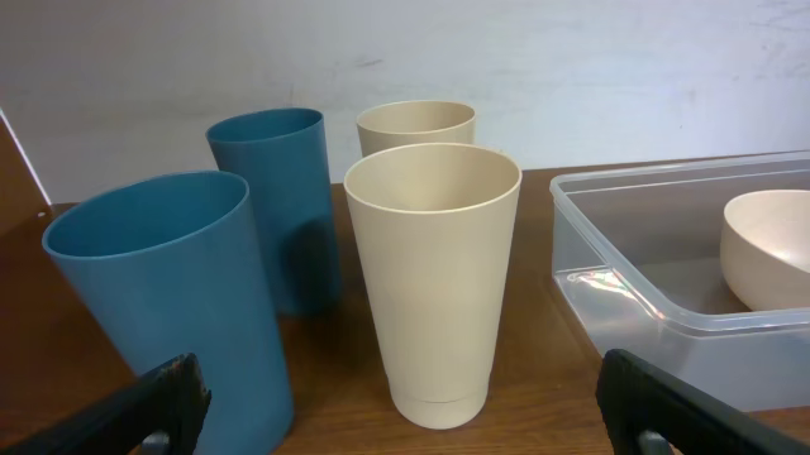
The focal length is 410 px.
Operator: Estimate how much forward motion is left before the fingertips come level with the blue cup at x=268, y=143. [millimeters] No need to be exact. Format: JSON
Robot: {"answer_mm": 208}
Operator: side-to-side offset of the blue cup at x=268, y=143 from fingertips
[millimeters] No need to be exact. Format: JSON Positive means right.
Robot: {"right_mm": -94}
